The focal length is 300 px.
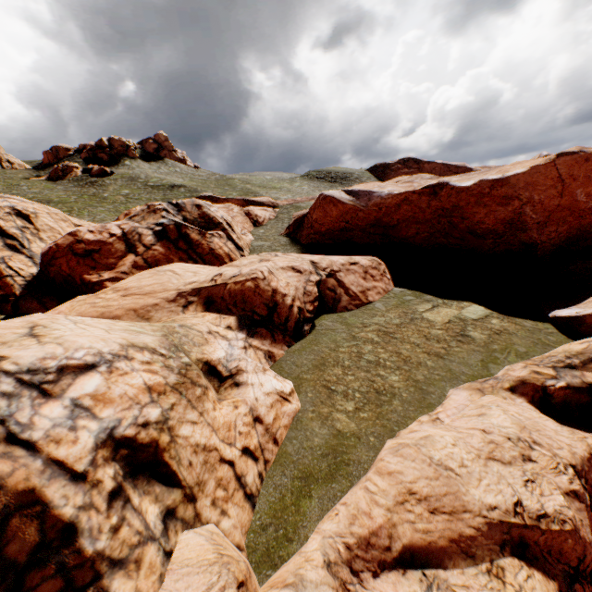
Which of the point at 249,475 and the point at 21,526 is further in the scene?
the point at 249,475

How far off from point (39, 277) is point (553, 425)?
97.1ft

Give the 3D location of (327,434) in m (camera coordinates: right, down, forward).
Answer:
(1.25, 5.42, 11.60)

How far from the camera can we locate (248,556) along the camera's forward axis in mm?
8258

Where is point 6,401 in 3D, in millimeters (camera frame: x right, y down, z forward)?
(-5606, 2048, 5723)

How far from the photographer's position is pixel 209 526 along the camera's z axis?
7523 mm

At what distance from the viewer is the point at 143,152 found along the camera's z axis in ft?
234

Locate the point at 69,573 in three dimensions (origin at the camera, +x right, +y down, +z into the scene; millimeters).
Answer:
(-3728, 4582, 4879)

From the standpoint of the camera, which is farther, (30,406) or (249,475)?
(249,475)

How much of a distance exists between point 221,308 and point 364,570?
1256 cm

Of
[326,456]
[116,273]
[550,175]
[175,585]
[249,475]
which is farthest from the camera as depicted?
[550,175]

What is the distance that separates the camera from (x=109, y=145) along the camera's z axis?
6581cm

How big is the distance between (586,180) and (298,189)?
47018 mm

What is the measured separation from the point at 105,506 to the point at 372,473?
6.48 meters

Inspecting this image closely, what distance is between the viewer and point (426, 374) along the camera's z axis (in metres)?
14.7

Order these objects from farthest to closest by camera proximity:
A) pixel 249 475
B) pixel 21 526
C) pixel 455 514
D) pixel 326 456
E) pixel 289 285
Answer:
pixel 289 285 > pixel 326 456 > pixel 249 475 > pixel 455 514 > pixel 21 526

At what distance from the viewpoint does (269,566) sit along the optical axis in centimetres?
809

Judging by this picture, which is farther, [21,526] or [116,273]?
[116,273]

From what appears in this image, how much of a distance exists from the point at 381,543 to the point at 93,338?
29.5ft

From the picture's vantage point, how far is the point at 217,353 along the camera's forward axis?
41.8 ft

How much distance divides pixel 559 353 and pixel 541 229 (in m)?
18.9

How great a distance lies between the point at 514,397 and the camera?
11422 mm

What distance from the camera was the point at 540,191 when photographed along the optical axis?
23.9 meters
